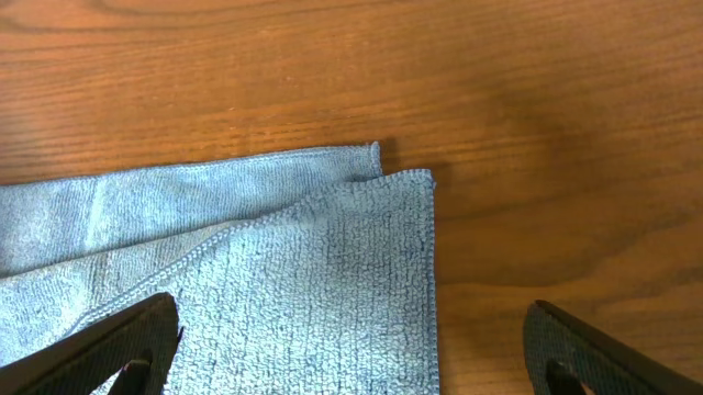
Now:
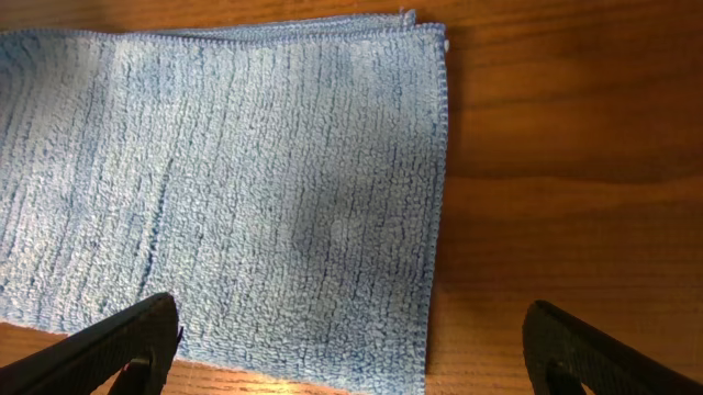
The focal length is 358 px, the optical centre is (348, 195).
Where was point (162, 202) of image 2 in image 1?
hidden
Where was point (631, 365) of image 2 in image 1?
on the gripper
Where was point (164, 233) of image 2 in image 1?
hidden
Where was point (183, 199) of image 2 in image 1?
hidden
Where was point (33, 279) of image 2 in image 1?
out of view
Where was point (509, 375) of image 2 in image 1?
out of view
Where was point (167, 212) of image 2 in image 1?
hidden
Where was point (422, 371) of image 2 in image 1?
out of view
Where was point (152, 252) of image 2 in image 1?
hidden
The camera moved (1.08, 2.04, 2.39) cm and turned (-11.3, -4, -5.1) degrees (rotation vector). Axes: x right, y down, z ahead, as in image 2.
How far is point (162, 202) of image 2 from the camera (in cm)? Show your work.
In image 1: hidden, so can't triangulate
Depth by eye ≈ 17.0 cm
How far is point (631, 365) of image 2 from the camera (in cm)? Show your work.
In image 1: it moves with the camera, so can't triangulate
Depth by eye ≈ 6.2 cm
